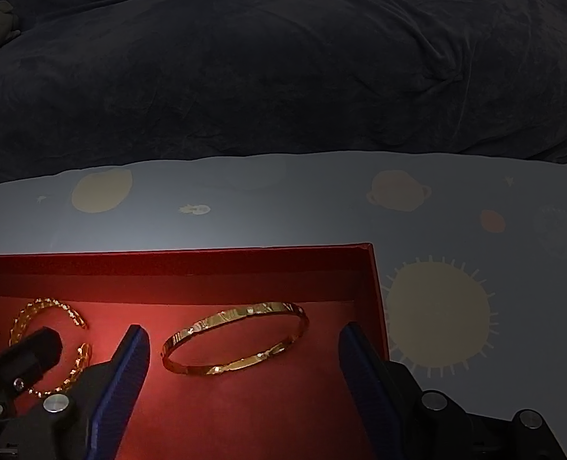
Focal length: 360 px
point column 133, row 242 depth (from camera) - 8.3 inches
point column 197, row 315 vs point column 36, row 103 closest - point column 197, row 315
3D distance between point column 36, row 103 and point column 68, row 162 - 6.3 inches
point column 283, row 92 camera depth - 24.0 inches
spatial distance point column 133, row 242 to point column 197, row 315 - 2.8 inches
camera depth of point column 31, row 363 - 4.2 inches
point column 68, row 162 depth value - 27.2 inches
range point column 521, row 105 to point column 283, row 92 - 19.6 inches
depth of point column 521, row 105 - 23.2 inches
